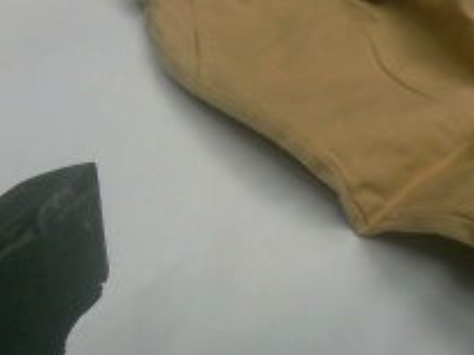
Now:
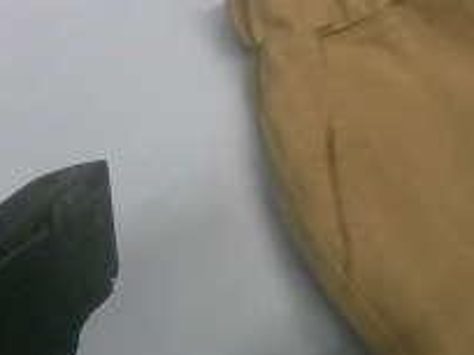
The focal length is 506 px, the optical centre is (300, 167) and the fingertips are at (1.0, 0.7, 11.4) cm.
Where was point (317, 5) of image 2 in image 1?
out of view
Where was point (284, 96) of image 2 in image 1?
[165, 15]
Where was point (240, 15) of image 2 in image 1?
out of view
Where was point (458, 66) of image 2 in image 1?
out of view
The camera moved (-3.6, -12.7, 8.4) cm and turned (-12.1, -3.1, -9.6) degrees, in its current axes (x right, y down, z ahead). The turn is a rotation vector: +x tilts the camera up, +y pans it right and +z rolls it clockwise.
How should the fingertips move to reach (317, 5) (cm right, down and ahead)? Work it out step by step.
Same point in image 1: out of view, so can't triangulate
Estimated depth: about 19.8 cm
Right of the camera = (x - centre x) * depth / focal length = (317 - 300) * 19.8 / 506 = 0.7 cm
Down from the camera = (y - centre y) * depth / focal length = (5 - 167) * 19.8 / 506 = -6.3 cm
From the fingertips = (right, down, depth) - fingertips = (0.7, -6.3, 19.8) - (1.0, 0.7, 11.4) = (-0.3, -7.0, 8.4) cm
Between the fingers? no
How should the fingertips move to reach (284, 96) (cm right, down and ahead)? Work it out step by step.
Same point in image 1: (165, 15)
Lens distortion: small
With the camera's turn undone = (165, 15) rotated by (12.1, 3.1, 9.6) degrees = (221, -129)
Parallax in y = -129 - 96 = -225 px
Pixels from centre = -129 - 167 = -296 px
Depth = (focal length * move down - pixels from centre * move ahead) / parallax = (506 * (-12.7) - (-296) * 8.4) / (-225) = (-6426.2 - (-2486.4)) / (-225) = -3939.8 / (-225) = 17.5 cm
Right of the camera = (x - centre x) * depth / focal length = (284 - 300) * 17.5 / 506 = -0.6 cm
Down from the camera = (y - centre y) * depth / focal length = (96 - 167) * 17.5 / 506 = -2.5 cm
From the fingertips = (right, down, depth) - fingertips = (-0.6, -2.5, 17.5) - (1.0, 0.7, 11.4) = (-1.6, -3.2, 6.1) cm
Between the fingers? no
